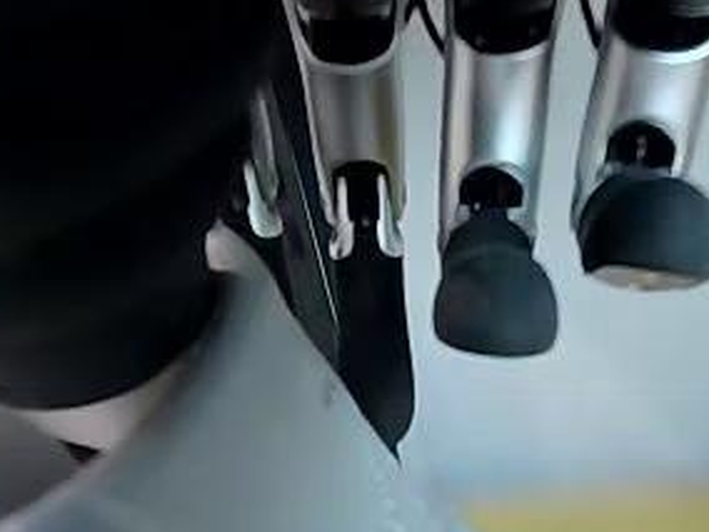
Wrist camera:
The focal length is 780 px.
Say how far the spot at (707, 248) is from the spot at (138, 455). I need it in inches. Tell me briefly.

distance from the spot at (707, 248) to the spot at (138, 455) is roughly 3.8 in

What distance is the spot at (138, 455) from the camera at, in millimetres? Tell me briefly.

From where the picture was taken, the spot at (138, 455) is about 75 mm away.

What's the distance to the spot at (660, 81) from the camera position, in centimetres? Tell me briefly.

The distance between the lens and the spot at (660, 81) is 12.5 cm.

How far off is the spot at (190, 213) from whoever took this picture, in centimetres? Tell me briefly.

The range from the camera to the spot at (190, 213) is 7.9 cm.

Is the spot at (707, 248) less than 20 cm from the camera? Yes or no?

yes

